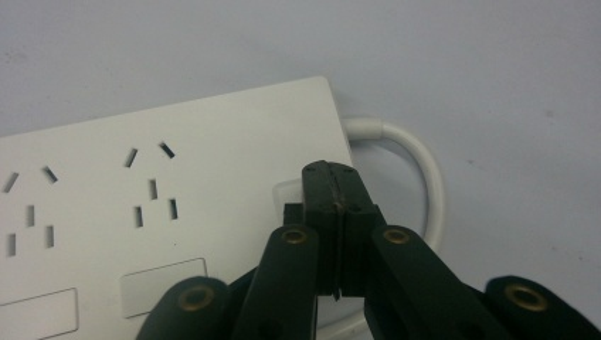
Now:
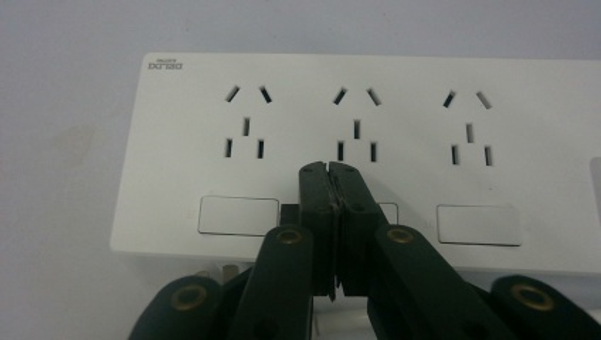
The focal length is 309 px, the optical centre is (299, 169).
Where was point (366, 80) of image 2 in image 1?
[41, 157]
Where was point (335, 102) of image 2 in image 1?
[6, 190]
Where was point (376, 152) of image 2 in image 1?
[53, 235]
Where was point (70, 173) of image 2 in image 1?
out of view
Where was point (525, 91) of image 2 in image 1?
[207, 130]
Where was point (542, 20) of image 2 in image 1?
[264, 43]
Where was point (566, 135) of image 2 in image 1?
[248, 167]
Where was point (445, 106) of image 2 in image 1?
[127, 167]
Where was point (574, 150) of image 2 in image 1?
[257, 181]
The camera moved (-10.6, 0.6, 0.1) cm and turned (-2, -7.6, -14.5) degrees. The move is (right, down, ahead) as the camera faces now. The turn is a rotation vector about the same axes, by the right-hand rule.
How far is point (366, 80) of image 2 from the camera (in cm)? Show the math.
Match in image 1: (41, 157)
Lens distortion: small
Without the rotation = (41, 157) rotated by (2, 7.6, 14.5) degrees = (114, 94)
Parallax in x = 114 - 366 = -252 px
Pixels from centre = 114 - 299 = -185 px
Depth = (focal length × move right - pixels from centre × move ahead) / parallax = (309 × (-10.6) - (-185) × 0.1) / (-252) = (-3275.4 - (-18.5)) / (-252) = -3256.9 / (-252) = 12.9 cm
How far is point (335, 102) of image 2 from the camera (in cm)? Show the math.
Match in image 1: (6, 190)
Lens distortion: small
Without the rotation = (6, 190) rotated by (2, 7.6, 14.5) degrees = (79, 116)
Parallax in x = 79 - 335 = -256 px
Pixels from centre = 79 - 299 = -220 px
Depth = (focal length × move right - pixels from centre × move ahead) / parallax = (309 × (-10.6) - (-220) × 0.1) / (-256) = (-3275.4 - (-22)) / (-256) = -3253.4 / (-256) = 12.7 cm
